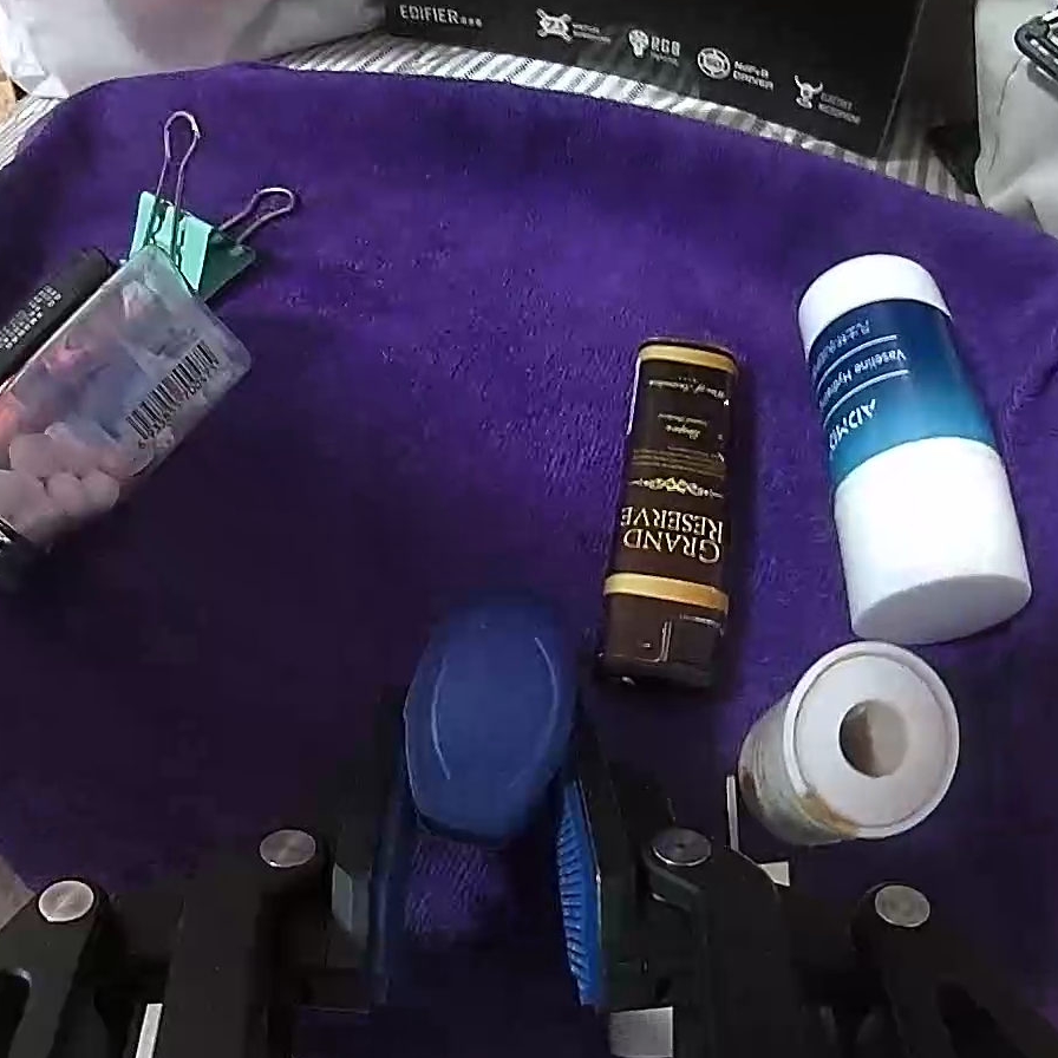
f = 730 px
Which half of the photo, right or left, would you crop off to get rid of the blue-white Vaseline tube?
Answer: Right.
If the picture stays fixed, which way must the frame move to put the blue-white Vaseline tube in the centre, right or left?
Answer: Right.
